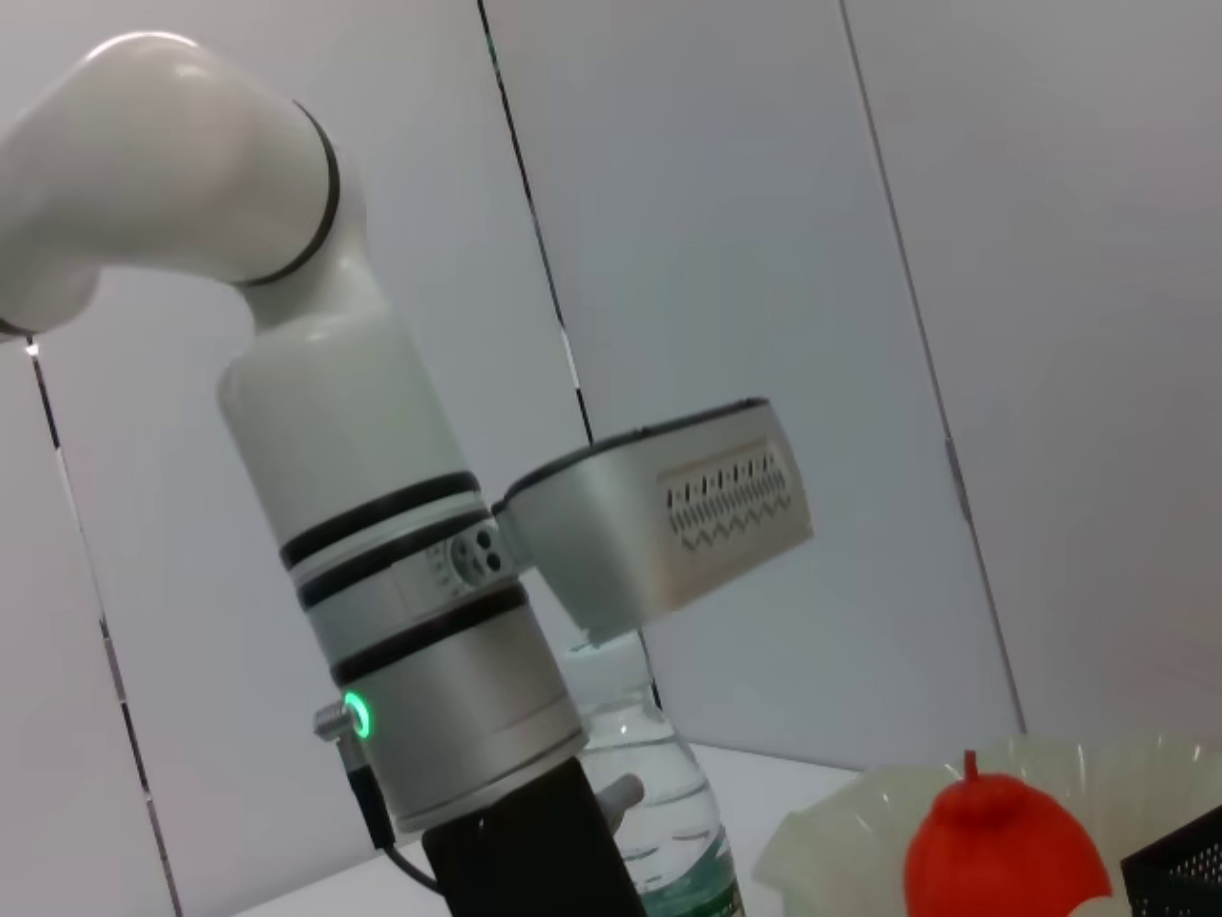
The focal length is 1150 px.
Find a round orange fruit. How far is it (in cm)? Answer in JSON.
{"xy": [1001, 849], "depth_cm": 48.6}
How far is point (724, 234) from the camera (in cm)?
78.9
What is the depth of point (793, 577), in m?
0.810
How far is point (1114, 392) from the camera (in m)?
0.562
